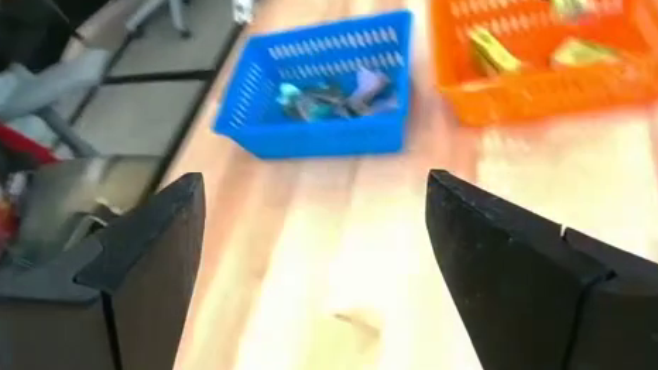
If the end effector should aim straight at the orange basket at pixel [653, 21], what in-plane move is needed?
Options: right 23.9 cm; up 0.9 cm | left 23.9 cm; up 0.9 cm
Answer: right 23.9 cm; up 0.9 cm
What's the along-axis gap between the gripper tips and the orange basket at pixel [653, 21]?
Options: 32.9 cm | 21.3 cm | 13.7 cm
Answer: 21.3 cm
